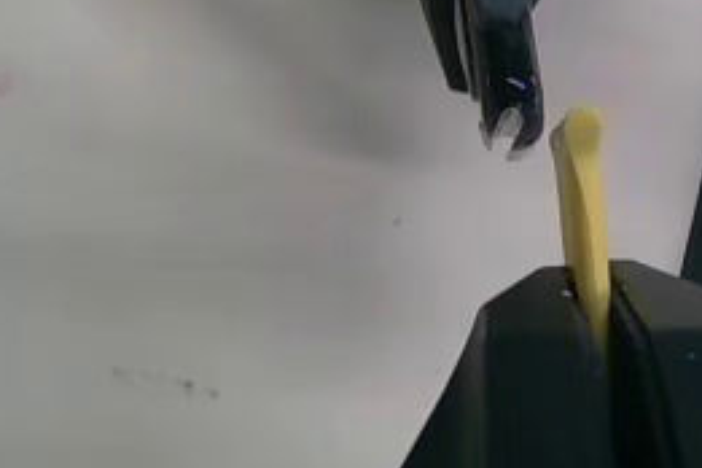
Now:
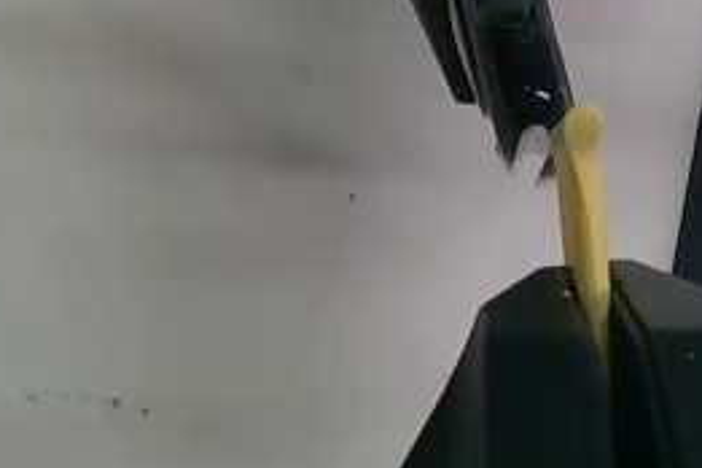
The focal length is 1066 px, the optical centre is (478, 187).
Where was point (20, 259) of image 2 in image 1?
[114, 252]
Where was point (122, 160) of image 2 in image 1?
[203, 172]
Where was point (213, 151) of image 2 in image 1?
[280, 171]
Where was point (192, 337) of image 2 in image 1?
[255, 333]
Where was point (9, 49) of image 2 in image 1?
[113, 69]
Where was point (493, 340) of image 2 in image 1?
on the gripper
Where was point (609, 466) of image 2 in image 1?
on the gripper
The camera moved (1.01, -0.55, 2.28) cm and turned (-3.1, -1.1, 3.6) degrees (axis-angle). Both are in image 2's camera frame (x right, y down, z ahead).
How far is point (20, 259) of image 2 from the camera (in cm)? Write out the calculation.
Same point in image 1: (114, 252)
Lens distortion: small
With the camera's turn undone = (114, 252) rotated by (3.1, 1.1, -3.6) degrees = (140, 216)
Shift in x = 140 - 20 = 120 px
Pixels from centre = 140 - 478 = -338 px
Depth = (focal length × move right - pixels from centre × move ahead) / shift = (1066 × 1.01 - (-338) × 2.28) / 120 = (1076.66 - (-770.64)) / 120 = 1847.3 / 120 = 15.4 cm
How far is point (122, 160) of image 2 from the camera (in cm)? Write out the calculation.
Same point in image 1: (203, 172)
Lens distortion: small
With the camera's turn undone = (203, 172) rotated by (3.1, 1.1, -3.6) degrees = (222, 131)
Shift in x = 222 - 122 = 100 px
Pixels from centre = 222 - 478 = -256 px
Depth = (focal length × move right - pixels from centre × move ahead) / shift = (1066 × 1.01 - (-256) × 2.28) / 100 = (1076.66 - (-583.68)) / 100 = 1660.34 / 100 = 16.6 cm
